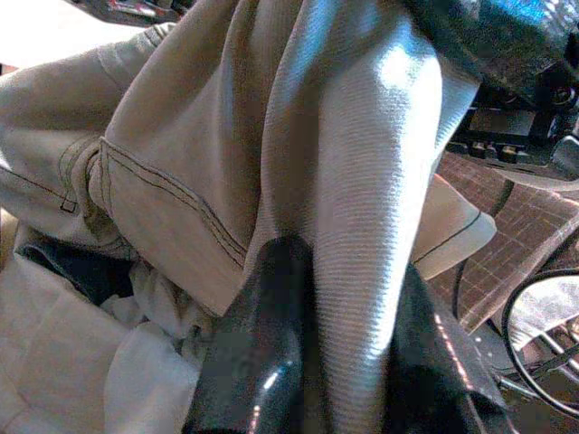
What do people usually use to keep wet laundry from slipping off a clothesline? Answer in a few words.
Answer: Clothes pegs
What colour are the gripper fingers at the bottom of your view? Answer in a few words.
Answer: Black
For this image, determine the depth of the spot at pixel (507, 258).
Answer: 44.1 centimeters
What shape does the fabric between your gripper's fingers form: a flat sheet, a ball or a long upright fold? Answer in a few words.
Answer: A long upright fold
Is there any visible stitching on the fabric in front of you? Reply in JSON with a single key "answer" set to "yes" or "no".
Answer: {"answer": "yes"}
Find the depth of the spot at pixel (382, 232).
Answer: 6.3 centimeters
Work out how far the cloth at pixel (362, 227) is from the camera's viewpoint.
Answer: 6.4 centimeters
